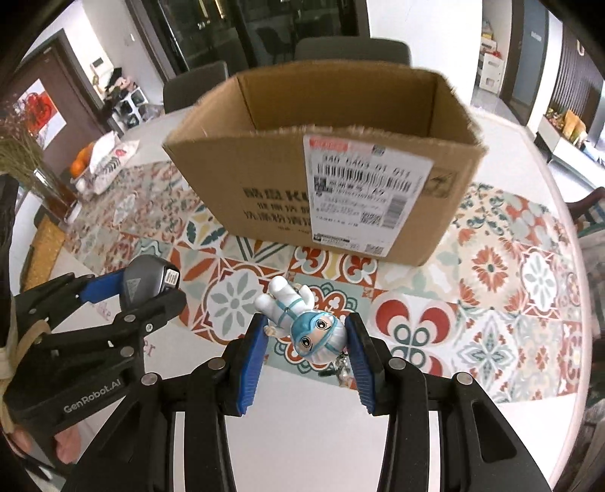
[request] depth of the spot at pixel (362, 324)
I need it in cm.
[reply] It's 10.4 centimeters away.
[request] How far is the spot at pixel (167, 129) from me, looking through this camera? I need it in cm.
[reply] 53.6 centimeters or so.
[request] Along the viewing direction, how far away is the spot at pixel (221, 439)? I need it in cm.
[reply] Roughly 4.7 centimeters.
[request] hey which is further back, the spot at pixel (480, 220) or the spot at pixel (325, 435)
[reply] The spot at pixel (480, 220), by depth.
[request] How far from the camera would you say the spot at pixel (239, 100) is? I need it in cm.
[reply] It's about 23.1 centimeters away.
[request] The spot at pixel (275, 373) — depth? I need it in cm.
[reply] I'd estimate 20.2 centimeters.
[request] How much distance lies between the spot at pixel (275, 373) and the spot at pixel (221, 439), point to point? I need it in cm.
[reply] Close to 16.5 centimeters.
